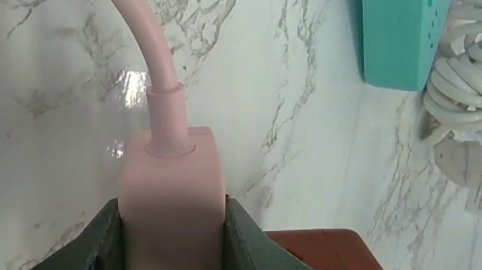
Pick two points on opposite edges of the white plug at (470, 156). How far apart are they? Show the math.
True size ≈ 3.2 cm
Endpoints: (462, 185), (475, 141)
Apparent size = √((475 − 462)² + (185 − 141)²) = 46 px
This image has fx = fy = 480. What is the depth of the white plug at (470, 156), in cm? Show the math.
Distance = focal length × true size ÷ apparent size = 480 × 3.2 ÷ 46 = 33.4 cm
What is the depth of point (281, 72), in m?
0.232
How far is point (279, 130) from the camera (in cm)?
24.1
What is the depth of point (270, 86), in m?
0.229
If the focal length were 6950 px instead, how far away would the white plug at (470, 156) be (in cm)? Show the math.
Distance = focal length × true size ÷ apparent size = 6950 × 3.2 ÷ 46 = 483.5 cm
